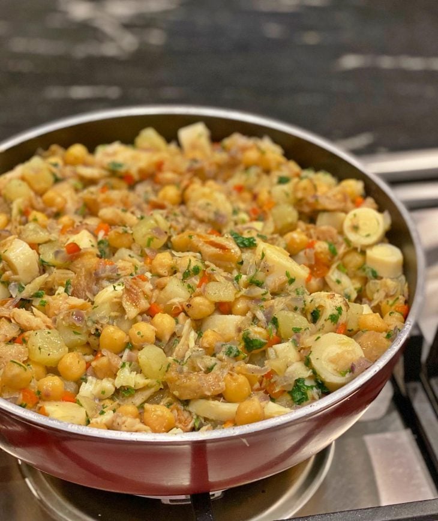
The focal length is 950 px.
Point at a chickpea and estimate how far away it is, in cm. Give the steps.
Pixel: (158, 418)
Edge pixels: (144, 410), (174, 426)
Size in the image = √((174 − 144)² + (426 − 410)²) = 34 px
Physical size ≈ 1.4 cm
Distance from the camera = focal length × physical size / size in the image = 950 × 1.4 / 34 = 39.1 cm
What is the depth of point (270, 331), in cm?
42.1
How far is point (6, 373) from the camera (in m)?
0.398
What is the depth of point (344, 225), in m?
0.487
